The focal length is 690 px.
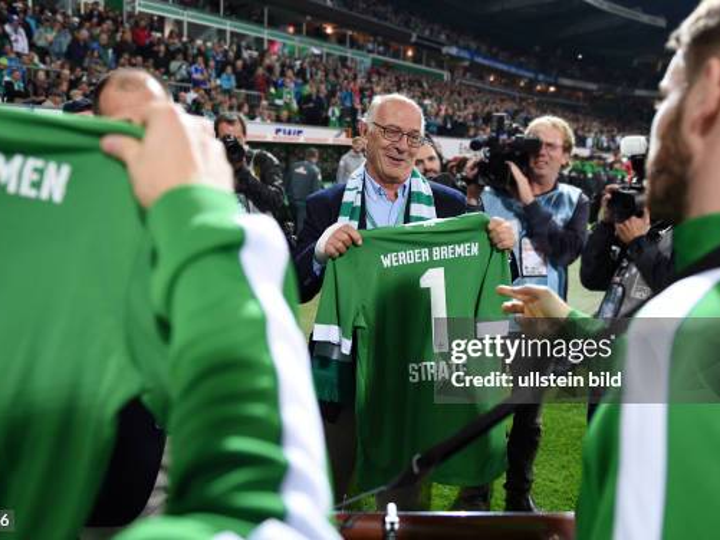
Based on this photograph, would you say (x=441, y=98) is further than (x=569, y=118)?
No

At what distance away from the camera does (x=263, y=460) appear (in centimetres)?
65

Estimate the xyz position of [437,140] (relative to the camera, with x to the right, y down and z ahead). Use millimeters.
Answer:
(2152, -3608, 19204)

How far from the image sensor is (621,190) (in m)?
2.43

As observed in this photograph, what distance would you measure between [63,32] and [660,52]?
37.2 metres

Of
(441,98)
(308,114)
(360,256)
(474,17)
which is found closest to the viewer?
(360,256)

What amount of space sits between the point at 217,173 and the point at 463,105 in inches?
1154

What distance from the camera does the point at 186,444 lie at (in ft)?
2.16

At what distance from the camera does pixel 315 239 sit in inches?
108

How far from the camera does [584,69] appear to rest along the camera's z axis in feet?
140

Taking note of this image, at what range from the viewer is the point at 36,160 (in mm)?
846

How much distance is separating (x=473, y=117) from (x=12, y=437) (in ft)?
90.9

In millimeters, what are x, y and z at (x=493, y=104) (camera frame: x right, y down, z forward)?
(6357, -7897, 32954)

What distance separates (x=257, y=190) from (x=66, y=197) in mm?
3106

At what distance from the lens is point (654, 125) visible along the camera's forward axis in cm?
99

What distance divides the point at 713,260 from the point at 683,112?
208 mm

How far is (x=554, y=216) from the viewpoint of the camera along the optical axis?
309 cm

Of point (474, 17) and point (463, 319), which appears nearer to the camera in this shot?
point (463, 319)

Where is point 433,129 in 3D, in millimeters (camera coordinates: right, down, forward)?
(2231, -4267, 21079)

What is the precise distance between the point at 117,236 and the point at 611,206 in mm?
2045

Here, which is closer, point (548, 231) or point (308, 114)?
point (548, 231)

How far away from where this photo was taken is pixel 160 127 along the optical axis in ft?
2.51

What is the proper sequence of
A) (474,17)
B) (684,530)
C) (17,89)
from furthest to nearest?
1. (474,17)
2. (17,89)
3. (684,530)
